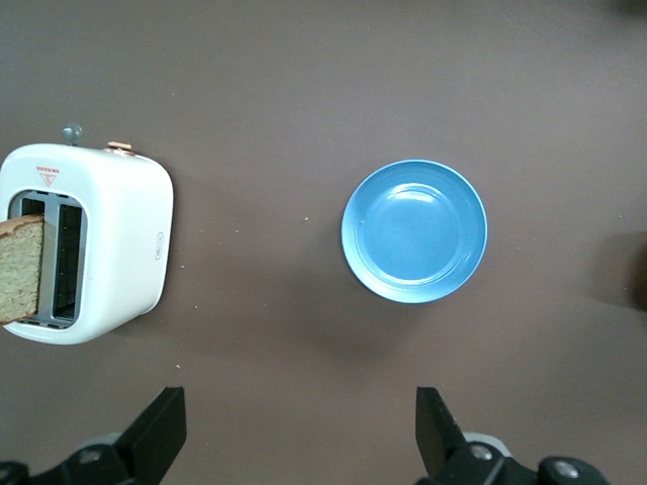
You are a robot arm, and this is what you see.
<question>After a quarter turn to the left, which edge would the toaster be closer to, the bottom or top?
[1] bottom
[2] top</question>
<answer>[1] bottom</answer>
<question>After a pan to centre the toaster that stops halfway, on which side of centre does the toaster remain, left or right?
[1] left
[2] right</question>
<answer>[1] left</answer>
